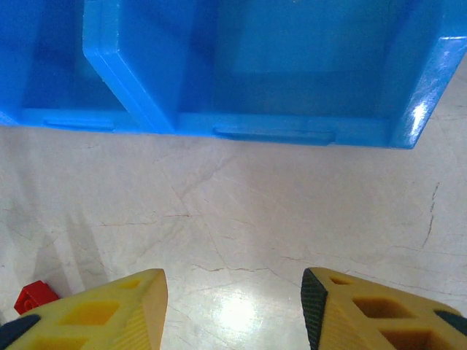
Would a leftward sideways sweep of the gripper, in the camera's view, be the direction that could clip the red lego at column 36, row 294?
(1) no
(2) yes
(2) yes
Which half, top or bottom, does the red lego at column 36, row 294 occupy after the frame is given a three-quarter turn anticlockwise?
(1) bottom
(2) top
(2) top
